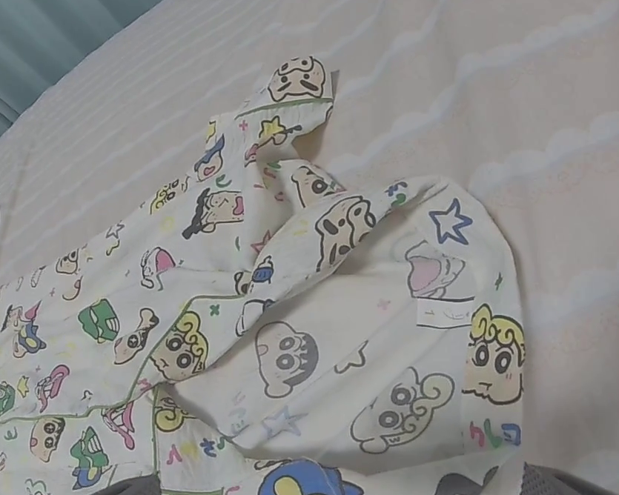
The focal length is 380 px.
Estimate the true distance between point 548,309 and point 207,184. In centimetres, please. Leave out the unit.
26.5
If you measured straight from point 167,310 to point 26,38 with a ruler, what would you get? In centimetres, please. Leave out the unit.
157.3
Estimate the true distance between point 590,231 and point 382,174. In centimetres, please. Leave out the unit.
13.1
